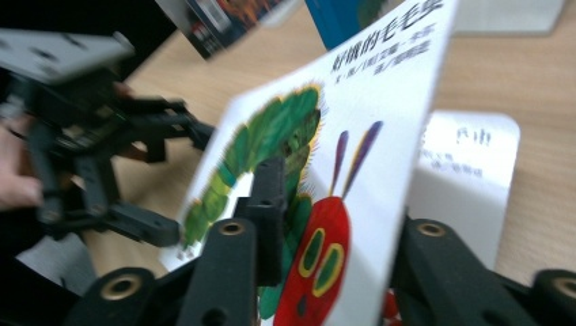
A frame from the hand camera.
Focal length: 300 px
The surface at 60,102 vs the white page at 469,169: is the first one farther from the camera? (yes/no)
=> yes
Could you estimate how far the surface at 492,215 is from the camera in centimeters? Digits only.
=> 13.6
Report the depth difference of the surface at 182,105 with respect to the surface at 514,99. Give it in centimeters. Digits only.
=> 9.8
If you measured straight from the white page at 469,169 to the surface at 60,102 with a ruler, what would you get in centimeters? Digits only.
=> 24.2
